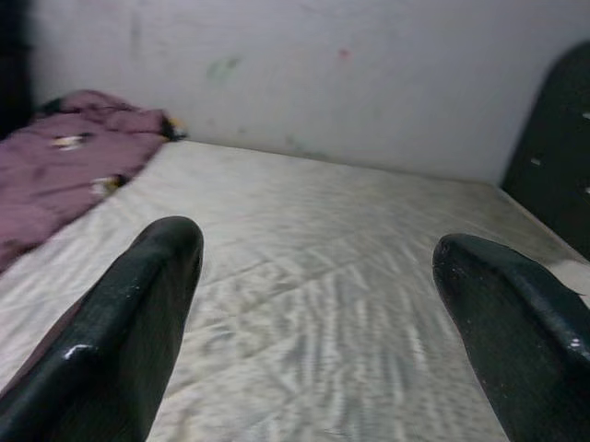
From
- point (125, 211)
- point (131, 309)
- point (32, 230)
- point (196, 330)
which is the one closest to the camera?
point (131, 309)

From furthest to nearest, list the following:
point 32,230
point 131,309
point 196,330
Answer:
point 32,230, point 196,330, point 131,309

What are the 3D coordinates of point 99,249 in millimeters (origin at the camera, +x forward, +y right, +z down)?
(787, -417, 51)

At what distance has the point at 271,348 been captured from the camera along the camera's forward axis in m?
0.62

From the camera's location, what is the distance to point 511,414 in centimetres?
7.1

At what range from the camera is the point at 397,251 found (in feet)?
3.11

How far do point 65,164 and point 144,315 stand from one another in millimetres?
1168

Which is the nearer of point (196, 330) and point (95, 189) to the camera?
point (196, 330)

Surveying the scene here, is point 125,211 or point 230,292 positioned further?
point 125,211

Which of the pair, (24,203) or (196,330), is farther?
(24,203)

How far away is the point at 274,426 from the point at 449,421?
10.06 inches

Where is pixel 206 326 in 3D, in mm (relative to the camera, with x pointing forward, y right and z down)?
(644, -156, 174)

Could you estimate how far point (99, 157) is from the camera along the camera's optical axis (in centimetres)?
111.0

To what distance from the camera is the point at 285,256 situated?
33.78 inches

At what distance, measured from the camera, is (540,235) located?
3.860 ft

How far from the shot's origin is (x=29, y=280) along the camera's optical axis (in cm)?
67.6

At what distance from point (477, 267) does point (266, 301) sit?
0.66 meters

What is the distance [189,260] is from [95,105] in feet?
4.95

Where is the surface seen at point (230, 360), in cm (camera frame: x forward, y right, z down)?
(58.9, -10.7, 21.2)

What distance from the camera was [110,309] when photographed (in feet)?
0.20

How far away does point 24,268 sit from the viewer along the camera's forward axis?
70.3cm

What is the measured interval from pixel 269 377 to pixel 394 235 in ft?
1.89
